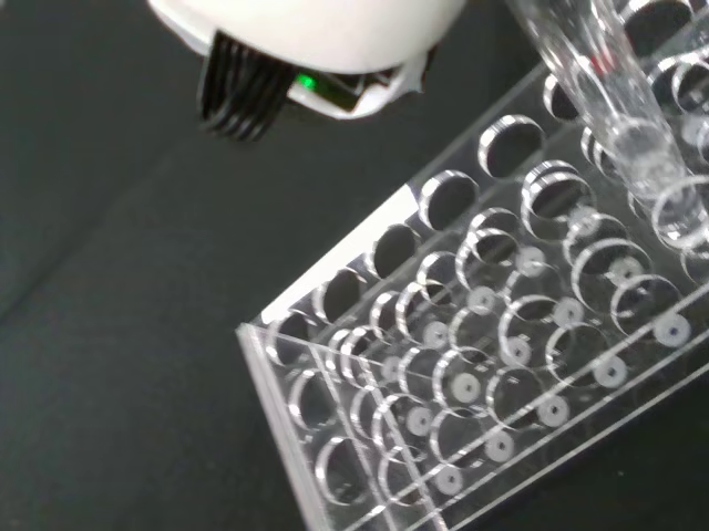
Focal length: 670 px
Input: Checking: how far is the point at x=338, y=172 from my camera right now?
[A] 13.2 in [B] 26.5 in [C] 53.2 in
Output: A
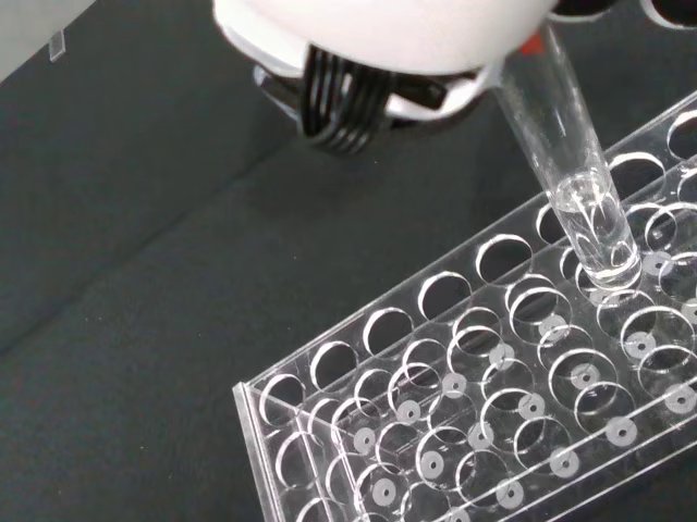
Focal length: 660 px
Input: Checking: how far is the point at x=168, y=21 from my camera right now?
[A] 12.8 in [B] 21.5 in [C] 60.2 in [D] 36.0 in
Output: B
